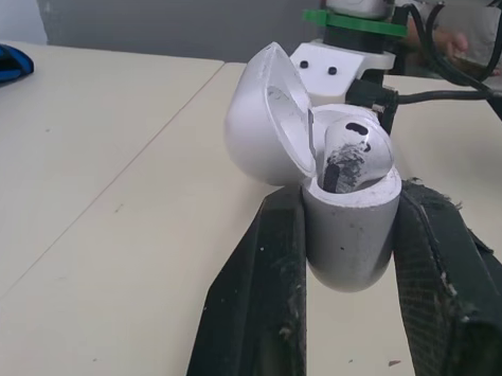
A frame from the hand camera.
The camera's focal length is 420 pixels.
Q1. Please provide the camera-relative position of the small earbud as an (x, y, z) triple in centimetres, using the convention x right, y down, z forward.
A1. (0.9, -0.2, 8.2)

Q2. What is the camera-relative position of the lid, in centimetres, with the axes x right, y down, z forward?
A2. (-1.0, -0.8, 8.9)

